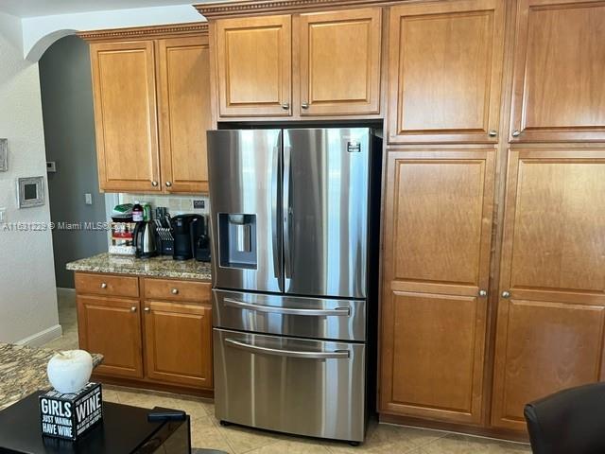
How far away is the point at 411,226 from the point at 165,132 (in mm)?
1680

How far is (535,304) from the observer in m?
2.37

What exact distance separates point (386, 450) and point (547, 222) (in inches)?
56.8

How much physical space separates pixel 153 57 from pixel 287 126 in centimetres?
105

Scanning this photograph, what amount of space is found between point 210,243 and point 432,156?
1.34 m

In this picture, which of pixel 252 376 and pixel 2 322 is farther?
pixel 2 322

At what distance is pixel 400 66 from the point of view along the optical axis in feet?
7.72

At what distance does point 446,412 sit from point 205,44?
8.41 feet

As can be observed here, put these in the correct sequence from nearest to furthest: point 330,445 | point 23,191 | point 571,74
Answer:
1. point 571,74
2. point 330,445
3. point 23,191

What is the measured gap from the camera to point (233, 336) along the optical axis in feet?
8.56

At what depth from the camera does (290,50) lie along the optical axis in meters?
2.45

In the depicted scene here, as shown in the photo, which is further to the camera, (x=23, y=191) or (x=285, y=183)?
(x=23, y=191)

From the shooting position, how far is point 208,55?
2.91 meters

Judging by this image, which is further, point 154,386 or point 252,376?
point 154,386

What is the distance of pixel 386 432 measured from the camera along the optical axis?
105 inches

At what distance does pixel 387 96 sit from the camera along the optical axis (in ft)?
7.84

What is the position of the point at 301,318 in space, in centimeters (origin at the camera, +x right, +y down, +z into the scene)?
(-1, 48, 246)

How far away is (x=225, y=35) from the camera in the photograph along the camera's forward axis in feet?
8.27

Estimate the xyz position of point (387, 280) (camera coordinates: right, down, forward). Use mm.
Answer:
(453, 286, 2527)

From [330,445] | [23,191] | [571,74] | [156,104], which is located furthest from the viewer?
[23,191]

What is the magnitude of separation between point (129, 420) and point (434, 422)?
200cm

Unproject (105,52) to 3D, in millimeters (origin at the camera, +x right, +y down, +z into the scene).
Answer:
(-1279, -1132, 3061)

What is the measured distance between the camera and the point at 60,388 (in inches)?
43.8
